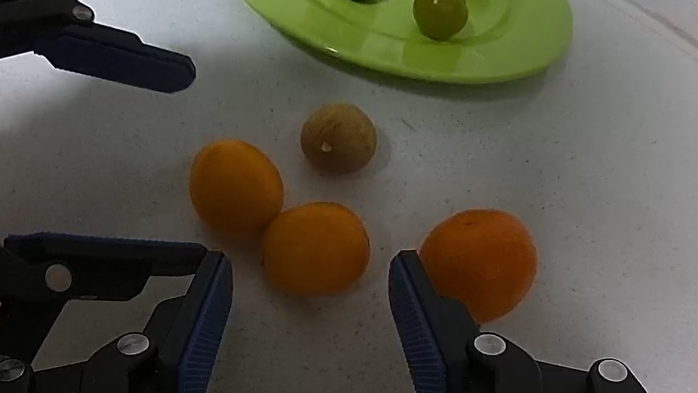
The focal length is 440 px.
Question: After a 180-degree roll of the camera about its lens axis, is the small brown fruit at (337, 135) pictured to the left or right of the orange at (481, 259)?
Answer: right

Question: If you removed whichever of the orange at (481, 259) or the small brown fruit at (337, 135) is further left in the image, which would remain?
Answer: the orange

